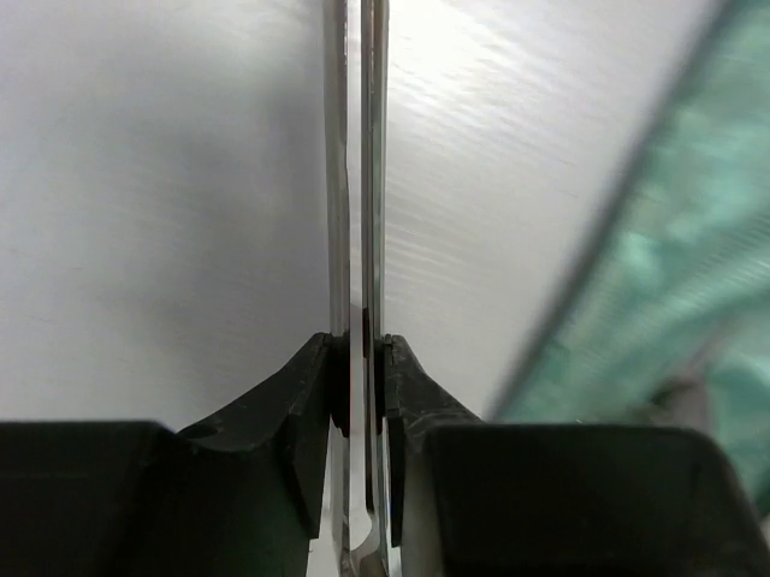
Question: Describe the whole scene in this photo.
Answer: Two dark gripper fingers come in from the bottom and close around something long, thin and shiny that runs up the middle. Behind it is a pale, whitish-grey surface, with blurry, crinkled green material on the right.

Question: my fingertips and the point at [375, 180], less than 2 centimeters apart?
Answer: no

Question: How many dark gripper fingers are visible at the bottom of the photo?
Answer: Two

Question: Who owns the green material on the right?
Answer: Can't tell from the photo

